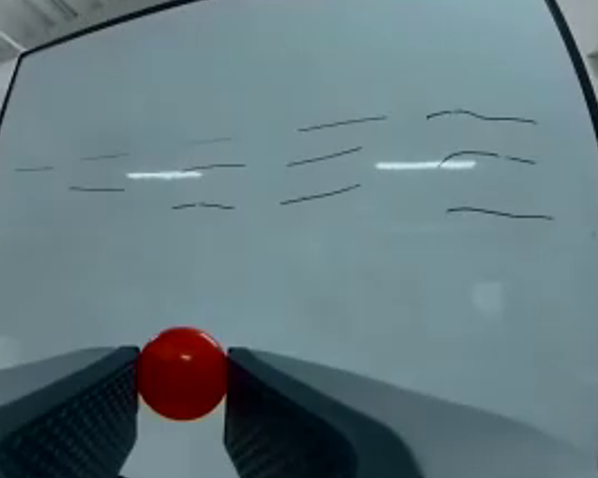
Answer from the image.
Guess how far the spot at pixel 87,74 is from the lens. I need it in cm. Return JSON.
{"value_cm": 53.9}
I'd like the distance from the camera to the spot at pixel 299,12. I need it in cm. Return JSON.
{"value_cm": 49.2}
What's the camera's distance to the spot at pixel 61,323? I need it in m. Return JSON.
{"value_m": 0.463}
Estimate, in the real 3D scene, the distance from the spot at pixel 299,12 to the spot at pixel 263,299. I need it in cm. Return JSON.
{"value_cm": 45.5}
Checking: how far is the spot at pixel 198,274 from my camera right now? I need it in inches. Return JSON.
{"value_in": 17.6}
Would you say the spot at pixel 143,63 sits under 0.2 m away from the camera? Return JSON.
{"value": false}
